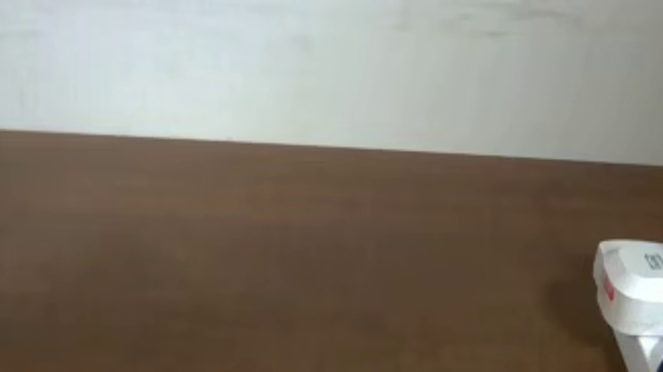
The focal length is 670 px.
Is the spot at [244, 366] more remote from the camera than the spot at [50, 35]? no
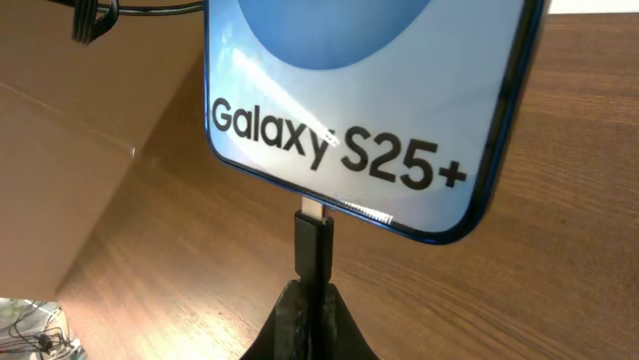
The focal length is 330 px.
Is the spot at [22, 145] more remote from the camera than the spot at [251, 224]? yes
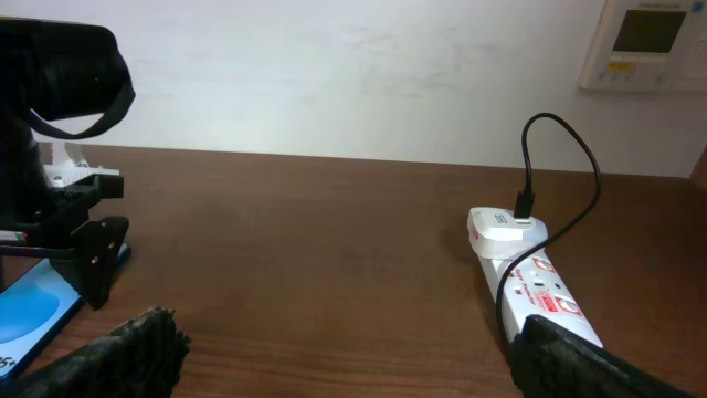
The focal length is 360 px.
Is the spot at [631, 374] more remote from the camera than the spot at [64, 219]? no
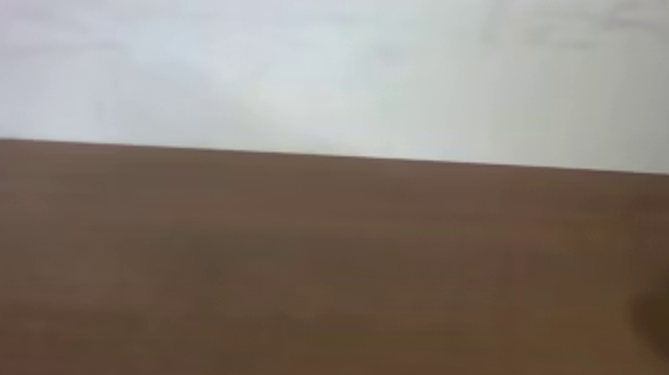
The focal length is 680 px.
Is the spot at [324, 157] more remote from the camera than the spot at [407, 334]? yes
